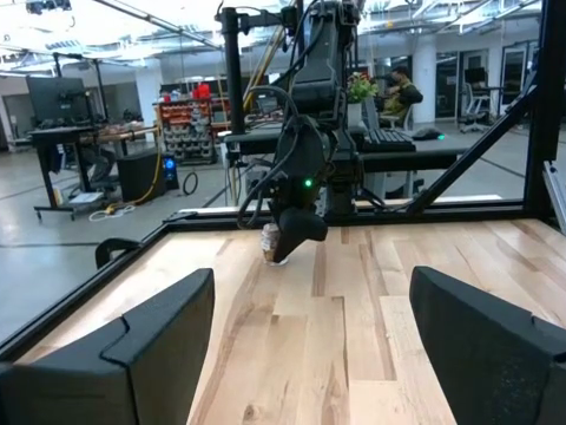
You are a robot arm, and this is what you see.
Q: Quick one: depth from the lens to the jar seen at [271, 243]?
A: The jar seen at [271, 243] is at a depth of 60.4 centimeters.
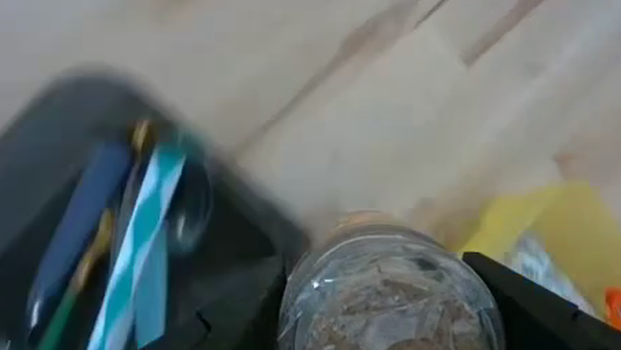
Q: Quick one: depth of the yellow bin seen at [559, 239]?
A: The yellow bin seen at [559, 239] is at a depth of 25.1 centimeters.
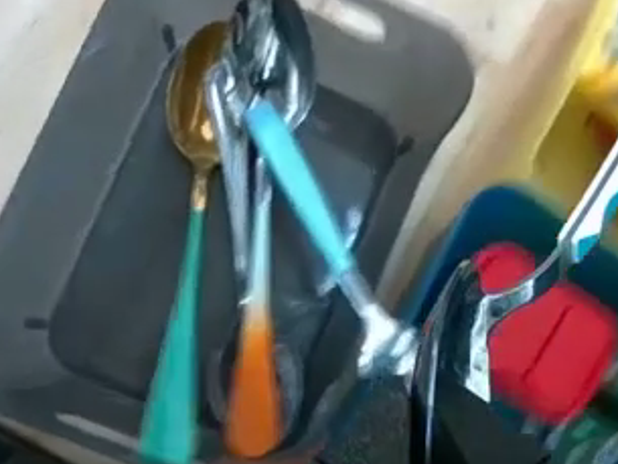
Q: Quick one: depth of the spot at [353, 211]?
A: The spot at [353, 211] is at a depth of 33.3 centimeters.
